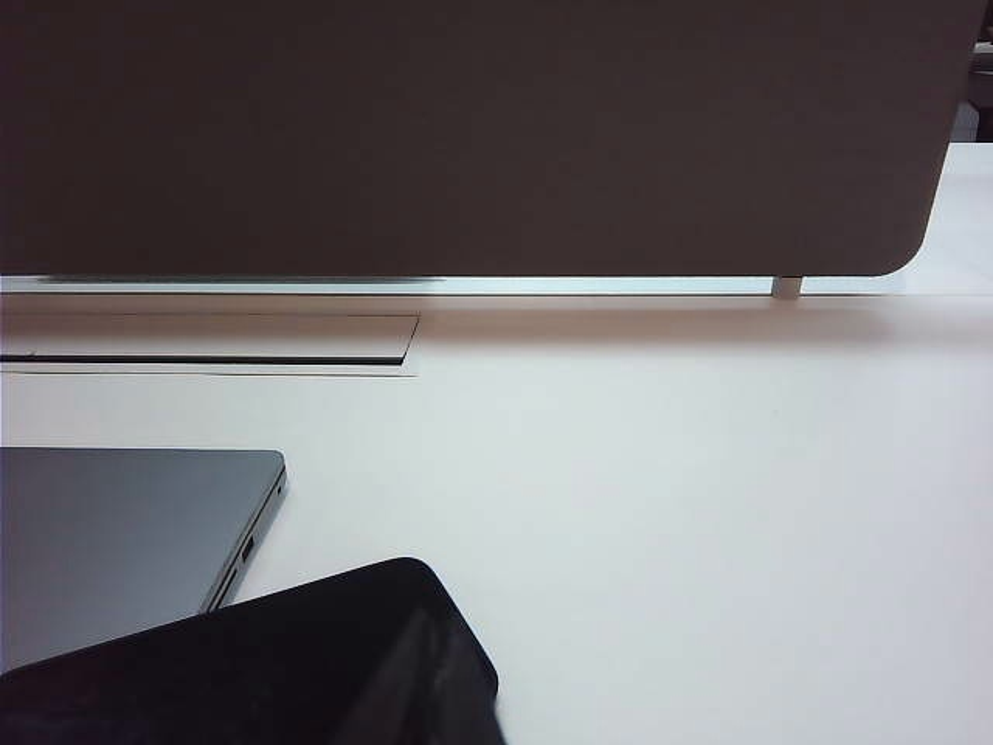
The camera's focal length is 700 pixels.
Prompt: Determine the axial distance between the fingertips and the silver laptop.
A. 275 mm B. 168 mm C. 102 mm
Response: B.

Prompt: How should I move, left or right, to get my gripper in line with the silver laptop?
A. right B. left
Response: B.

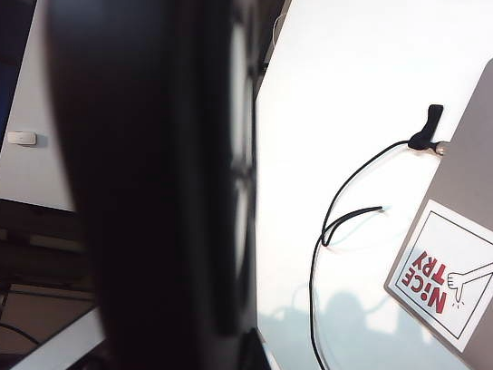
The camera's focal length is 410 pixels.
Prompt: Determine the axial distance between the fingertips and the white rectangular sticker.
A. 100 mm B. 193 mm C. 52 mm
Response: B.

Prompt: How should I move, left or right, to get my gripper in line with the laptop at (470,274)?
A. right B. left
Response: A.

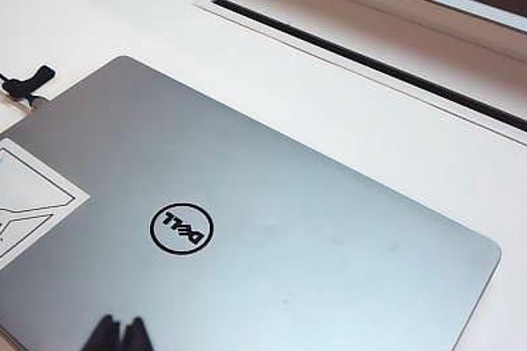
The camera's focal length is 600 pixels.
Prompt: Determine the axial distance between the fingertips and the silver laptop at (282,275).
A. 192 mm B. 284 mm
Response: A.

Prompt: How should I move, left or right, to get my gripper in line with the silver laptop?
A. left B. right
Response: B.

